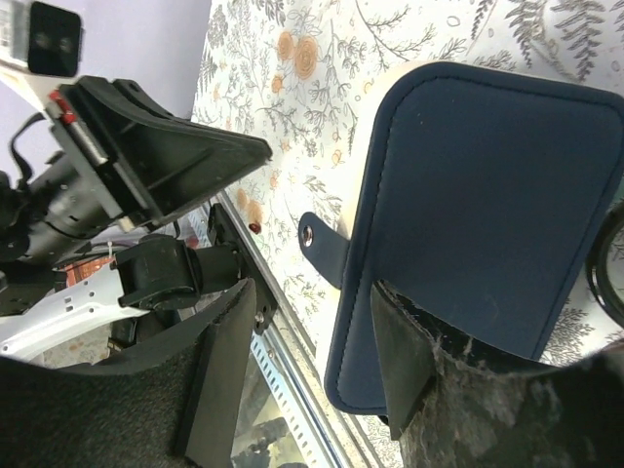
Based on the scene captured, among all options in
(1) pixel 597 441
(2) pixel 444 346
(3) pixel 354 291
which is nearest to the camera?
(1) pixel 597 441

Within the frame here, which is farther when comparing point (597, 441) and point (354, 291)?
point (354, 291)

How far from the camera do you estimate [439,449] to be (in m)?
0.073

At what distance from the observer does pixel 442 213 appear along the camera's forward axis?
0.142m

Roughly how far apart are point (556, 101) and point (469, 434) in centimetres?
12.4

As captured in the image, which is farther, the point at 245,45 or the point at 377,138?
the point at 245,45

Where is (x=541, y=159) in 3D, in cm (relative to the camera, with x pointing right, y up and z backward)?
(8.4, 2.9, -14.0)

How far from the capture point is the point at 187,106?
2.168 ft

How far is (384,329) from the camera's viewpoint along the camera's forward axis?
12.6cm

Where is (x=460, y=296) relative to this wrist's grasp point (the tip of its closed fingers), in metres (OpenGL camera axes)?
(0.061, -0.006, -0.009)

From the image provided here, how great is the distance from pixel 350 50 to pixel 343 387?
0.272 meters

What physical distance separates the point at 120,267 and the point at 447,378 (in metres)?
0.444

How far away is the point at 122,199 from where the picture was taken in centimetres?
24.0

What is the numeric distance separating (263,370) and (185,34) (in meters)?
0.511

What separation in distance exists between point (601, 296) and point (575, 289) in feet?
0.091

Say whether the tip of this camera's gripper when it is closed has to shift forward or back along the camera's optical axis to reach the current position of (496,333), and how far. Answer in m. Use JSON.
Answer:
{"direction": "forward", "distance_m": 0.022}

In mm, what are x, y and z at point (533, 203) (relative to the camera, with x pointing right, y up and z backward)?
(85, 14, -148)

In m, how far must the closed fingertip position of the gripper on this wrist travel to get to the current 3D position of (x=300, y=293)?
0.282

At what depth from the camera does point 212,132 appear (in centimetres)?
23.9

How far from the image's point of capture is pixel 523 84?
13.0 centimetres

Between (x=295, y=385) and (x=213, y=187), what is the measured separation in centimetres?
30.1

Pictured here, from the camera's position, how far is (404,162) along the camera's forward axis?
132 millimetres

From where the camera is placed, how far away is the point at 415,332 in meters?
0.090

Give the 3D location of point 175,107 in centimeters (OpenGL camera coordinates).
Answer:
(-24.1, 22.4, -65.2)

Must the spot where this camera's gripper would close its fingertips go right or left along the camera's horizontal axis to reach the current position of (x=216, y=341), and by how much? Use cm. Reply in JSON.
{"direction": "left", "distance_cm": 2.3}

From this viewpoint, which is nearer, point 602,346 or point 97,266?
point 602,346

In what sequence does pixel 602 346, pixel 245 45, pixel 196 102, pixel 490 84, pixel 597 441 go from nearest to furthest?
pixel 597 441
pixel 490 84
pixel 602 346
pixel 245 45
pixel 196 102
